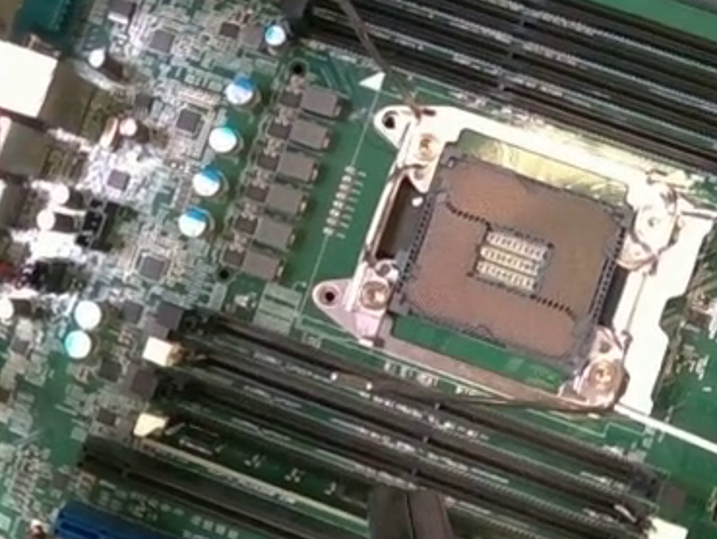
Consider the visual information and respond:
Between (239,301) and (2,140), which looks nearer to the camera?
(2,140)

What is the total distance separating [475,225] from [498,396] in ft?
0.167

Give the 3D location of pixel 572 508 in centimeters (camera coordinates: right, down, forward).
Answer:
(6.2, 6.9, 22.6)

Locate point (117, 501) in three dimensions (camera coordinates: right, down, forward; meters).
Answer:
(-0.073, 0.070, 0.234)

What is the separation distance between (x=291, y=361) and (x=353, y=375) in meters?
0.019

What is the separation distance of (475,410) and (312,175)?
0.277 ft

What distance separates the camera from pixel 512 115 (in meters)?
0.229

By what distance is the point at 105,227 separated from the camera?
9.00 inches

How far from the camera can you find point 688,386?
22.8cm

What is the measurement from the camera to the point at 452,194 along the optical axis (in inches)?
9.00

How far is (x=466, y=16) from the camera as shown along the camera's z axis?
8.90 inches

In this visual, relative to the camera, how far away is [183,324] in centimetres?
21.5

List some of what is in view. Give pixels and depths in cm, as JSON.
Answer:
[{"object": "socket", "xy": [500, 258], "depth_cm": 22.8}]

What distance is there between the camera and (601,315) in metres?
0.227

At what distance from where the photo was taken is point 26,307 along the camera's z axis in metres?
0.232

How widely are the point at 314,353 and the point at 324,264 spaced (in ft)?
0.088

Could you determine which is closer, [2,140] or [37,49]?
[2,140]
